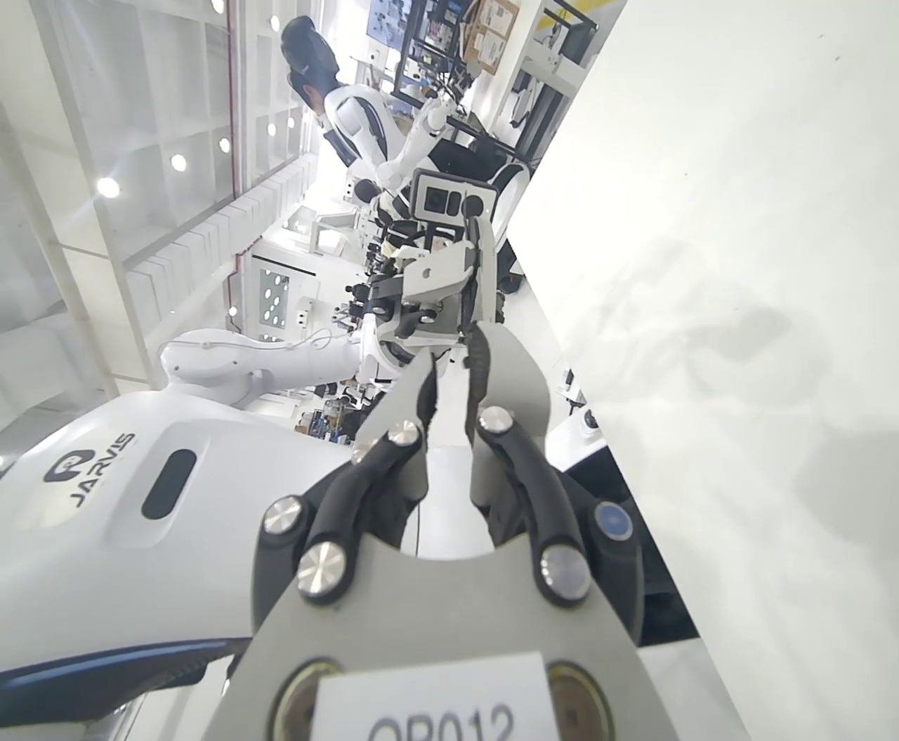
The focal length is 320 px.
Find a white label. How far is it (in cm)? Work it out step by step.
Pixel: (497, 698)
Edge pixels: (317, 696), (550, 696)
Span in pixels = 550 - 317 = 233 px
Actual span ≈ 3.3 cm
Depth = focal length * actual span / span in pixels = 320 * 3.3 / 233 = 4.5 cm
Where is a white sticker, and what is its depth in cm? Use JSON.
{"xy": [98, 446], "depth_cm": 29.0}
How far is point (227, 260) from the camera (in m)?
4.353
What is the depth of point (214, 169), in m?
4.134
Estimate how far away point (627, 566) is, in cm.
6.3
